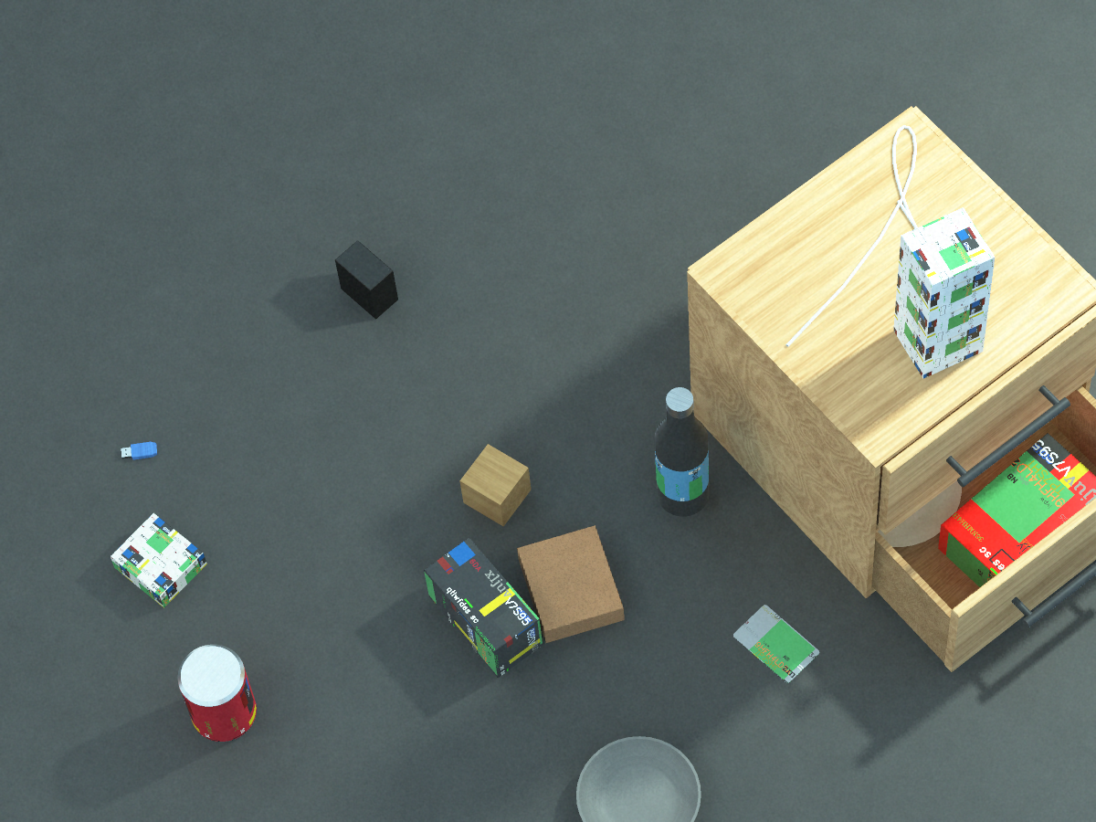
Q: Find the distance between the box at [1016, 510] and the spot at pixel [703, 413]. A rough figure will do. Don't use digits.
A: thirty-eight centimetres
Q: Please estimate how far the block at [495, 485] lies from the spot at pixel [172, 489]. A rough figure will do. Don't use digits.
A: thirty-nine centimetres
Q: how far away is the box at [1016, 510] from the camera in this shot
A rough figure will do. Don't use digits.
A: three hundred eighty-one centimetres
Q: Tell me the distance from the camera to the spot at pixel [594, 554]. A rough figure will do. Don't use digits.
A: three hundred eighty-six centimetres
Q: Where along the depth axis is the block at [495, 485], counting from the camera? A rough figure will do. Don't use digits.
A: three hundred eighty-eight centimetres
Q: What's the range from the camera to the USB stick at [140, 450]? A rough figure will do. Don't use digits.
A: three hundred ninety-eight centimetres
Q: Estimate the distance between the camera and the card at [776, 644]. A rough figure will do. Don't use digits.
A: three hundred eighty-three centimetres
Q: Estimate how far from the lens the spot at pixel [1080, 539] is. A rough figure will do. Don't use digits.
A: three hundred seventy-five centimetres
